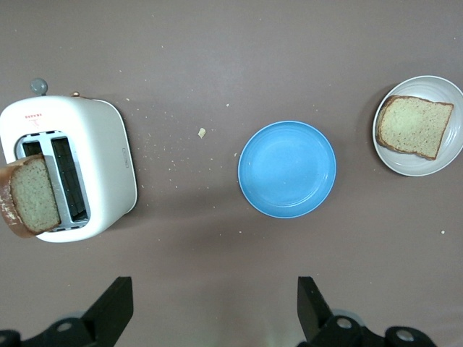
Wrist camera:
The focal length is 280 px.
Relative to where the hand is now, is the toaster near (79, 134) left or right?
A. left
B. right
A
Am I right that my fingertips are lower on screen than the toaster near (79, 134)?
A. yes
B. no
A
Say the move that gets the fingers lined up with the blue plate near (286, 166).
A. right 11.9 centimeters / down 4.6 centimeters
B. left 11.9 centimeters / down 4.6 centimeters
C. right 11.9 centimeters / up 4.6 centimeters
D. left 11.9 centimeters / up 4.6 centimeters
C
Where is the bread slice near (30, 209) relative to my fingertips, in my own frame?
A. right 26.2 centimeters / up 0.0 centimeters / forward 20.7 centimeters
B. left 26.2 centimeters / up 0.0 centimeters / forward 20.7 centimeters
B
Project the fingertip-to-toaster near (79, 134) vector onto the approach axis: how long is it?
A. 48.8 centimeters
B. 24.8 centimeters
B
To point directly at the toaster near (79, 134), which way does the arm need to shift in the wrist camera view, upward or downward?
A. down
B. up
B
